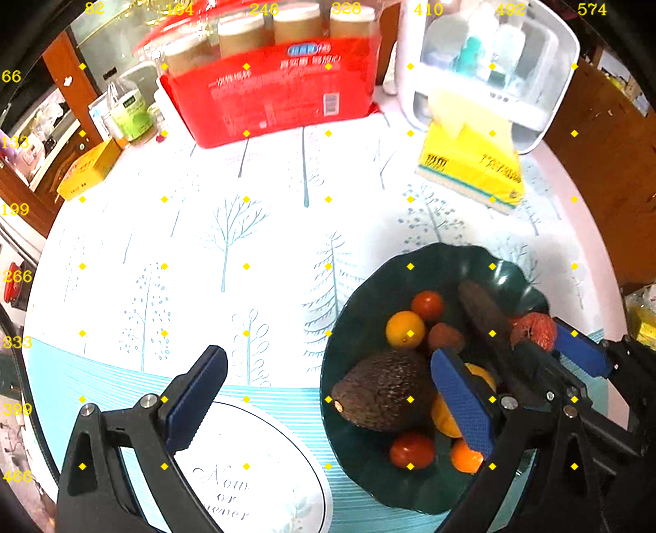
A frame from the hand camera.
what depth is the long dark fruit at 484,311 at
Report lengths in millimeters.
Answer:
around 172 mm
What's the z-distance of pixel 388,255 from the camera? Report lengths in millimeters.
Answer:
around 237 mm
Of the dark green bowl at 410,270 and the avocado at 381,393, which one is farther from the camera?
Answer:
the dark green bowl
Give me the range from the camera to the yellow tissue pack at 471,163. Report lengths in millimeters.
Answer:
around 223 mm
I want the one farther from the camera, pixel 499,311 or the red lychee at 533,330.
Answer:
pixel 499,311
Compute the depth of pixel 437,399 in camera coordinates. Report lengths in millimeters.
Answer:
around 145 mm
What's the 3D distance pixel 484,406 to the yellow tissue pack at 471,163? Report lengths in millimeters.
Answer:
around 256 mm
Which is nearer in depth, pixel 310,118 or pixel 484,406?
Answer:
pixel 484,406
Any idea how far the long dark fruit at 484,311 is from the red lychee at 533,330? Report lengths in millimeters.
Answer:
around 66 mm
